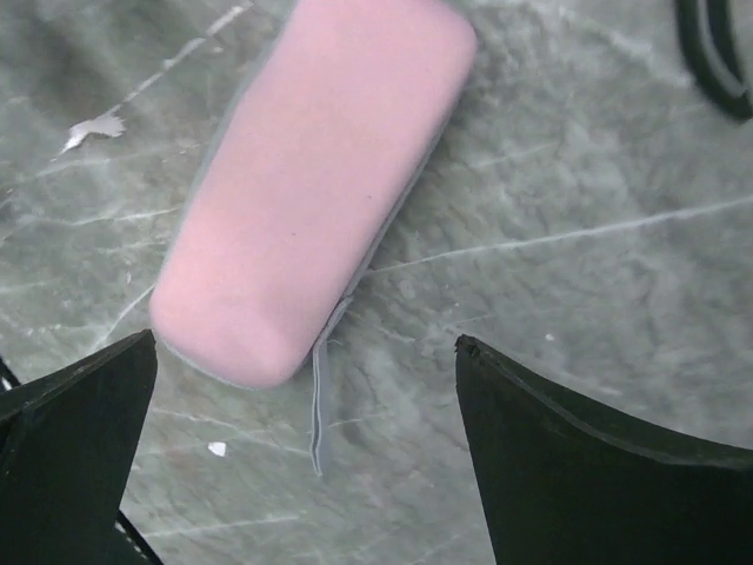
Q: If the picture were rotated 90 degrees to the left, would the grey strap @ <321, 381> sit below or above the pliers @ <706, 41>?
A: Below
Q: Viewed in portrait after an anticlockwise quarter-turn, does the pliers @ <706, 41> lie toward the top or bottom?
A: Top
